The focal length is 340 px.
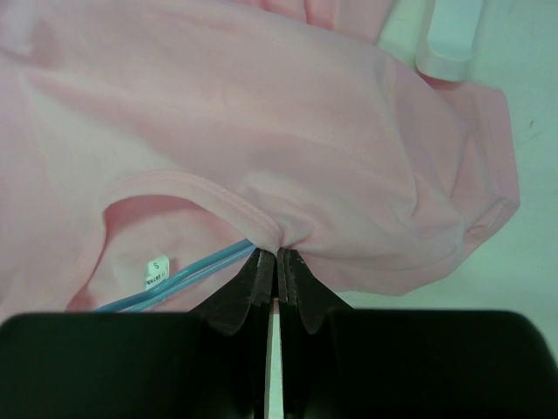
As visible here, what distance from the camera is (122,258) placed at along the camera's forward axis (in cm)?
24.9

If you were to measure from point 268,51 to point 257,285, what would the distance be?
157mm

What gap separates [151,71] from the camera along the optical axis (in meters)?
0.218

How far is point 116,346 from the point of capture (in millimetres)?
31

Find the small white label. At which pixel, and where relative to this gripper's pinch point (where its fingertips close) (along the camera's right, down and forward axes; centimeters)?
(154, 271), offset (-8.8, 2.5, 9.8)

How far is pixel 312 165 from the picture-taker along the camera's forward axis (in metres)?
0.191

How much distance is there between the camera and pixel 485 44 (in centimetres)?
22.7

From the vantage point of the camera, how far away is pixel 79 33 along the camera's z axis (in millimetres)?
219

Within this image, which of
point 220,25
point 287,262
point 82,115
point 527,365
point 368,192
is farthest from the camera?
point 82,115

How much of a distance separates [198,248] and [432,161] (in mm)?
172

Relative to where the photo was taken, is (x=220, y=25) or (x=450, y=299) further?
(x=450, y=299)

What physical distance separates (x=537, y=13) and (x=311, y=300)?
0.856ft

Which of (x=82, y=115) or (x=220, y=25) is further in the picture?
(x=82, y=115)

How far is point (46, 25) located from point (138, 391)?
0.881 feet

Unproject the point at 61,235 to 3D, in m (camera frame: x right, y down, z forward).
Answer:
(-0.157, 0.020, 0.249)

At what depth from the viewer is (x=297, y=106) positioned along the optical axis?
7.94 inches

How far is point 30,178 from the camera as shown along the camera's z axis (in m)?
0.243

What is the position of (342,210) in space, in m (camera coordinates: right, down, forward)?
(0.034, 0.001, 0.175)
